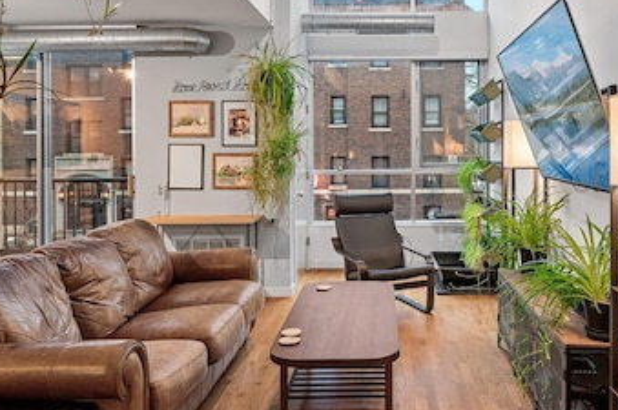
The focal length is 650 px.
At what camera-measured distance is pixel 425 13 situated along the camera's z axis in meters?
7.10

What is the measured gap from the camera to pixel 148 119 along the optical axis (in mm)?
6498

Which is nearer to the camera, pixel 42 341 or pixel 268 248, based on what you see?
pixel 42 341

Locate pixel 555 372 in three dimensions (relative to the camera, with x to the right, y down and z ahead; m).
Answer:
(1.17, 0.79, 3.09)

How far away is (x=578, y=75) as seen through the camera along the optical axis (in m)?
3.10

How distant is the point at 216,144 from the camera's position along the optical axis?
641 centimetres

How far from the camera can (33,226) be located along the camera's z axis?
23.1ft

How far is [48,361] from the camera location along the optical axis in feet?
8.84

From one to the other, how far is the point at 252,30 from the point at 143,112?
1336 millimetres

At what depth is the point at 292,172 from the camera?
6.18 metres

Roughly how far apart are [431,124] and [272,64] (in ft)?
7.80

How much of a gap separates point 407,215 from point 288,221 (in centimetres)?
181

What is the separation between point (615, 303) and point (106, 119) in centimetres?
556

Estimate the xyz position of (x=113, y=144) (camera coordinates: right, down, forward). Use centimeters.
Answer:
(-196, -63, 686)

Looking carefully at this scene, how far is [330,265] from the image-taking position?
7.58 meters

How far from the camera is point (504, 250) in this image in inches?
182

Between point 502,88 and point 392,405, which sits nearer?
point 392,405

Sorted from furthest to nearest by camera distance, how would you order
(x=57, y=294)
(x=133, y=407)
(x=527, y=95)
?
(x=527, y=95)
(x=57, y=294)
(x=133, y=407)

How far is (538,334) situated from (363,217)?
117 inches

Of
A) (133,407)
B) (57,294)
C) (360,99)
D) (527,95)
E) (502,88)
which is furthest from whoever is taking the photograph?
(360,99)

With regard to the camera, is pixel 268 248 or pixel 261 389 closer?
pixel 261 389

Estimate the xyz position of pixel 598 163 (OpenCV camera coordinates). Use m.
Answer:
(1.46, -0.21, 3.16)

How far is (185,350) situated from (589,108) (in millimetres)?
2314
